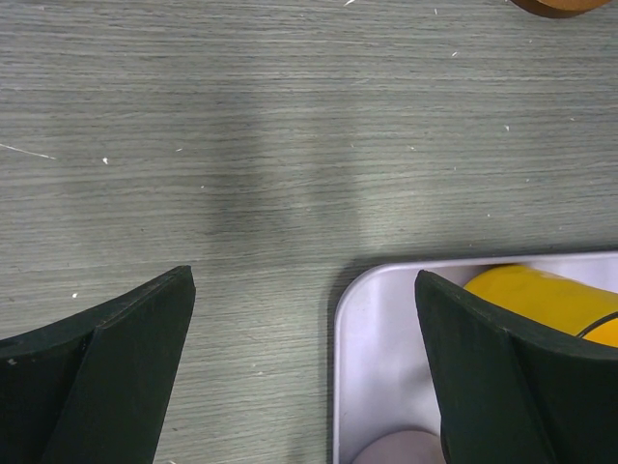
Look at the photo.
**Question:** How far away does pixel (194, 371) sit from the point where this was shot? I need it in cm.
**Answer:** Roughly 22 centimetres.

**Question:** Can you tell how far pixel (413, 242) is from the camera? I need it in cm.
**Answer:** 23 centimetres from the camera.

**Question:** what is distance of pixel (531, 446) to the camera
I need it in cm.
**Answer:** I'd say 7 centimetres.

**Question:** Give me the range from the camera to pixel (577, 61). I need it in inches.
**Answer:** Maybe 9 inches.

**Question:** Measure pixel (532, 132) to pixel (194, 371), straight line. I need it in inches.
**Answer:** Around 10 inches, point to point.

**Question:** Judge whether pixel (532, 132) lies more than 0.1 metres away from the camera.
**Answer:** Yes.

